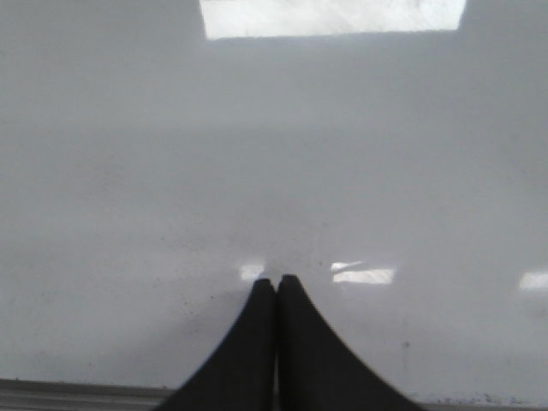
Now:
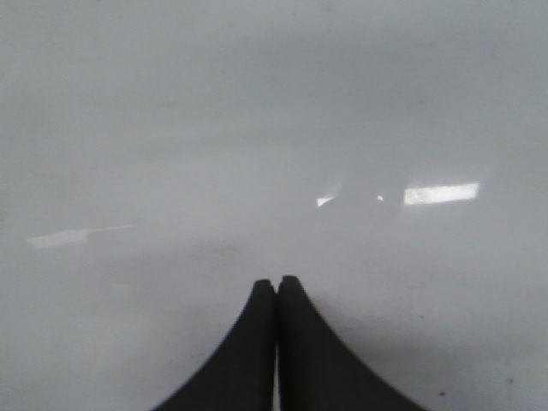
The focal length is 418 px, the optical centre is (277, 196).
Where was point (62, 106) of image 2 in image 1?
out of view
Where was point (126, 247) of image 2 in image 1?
out of view
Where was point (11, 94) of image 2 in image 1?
out of view
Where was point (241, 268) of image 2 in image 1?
[126, 192]
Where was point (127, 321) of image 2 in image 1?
out of view
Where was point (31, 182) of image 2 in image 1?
out of view
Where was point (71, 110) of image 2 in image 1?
out of view
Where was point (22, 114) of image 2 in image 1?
out of view
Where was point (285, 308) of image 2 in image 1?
on the gripper
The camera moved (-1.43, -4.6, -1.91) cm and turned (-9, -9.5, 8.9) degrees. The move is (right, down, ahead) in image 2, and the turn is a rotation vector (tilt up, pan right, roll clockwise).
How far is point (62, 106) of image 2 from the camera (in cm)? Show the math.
Same point in image 1: out of view, so can't triangulate
Estimated depth ≈ 18.0 cm
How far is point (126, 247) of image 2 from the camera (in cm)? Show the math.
Same point in image 1: out of view, so can't triangulate
Estimated depth ≈ 17.7 cm
